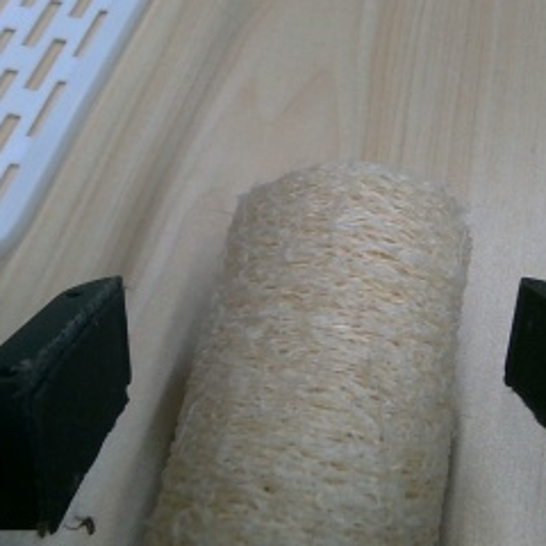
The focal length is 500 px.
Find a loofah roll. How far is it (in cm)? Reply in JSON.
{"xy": [310, 458], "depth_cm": 6.9}
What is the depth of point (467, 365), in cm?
12.1
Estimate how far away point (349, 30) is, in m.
0.164
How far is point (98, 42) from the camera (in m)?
0.156
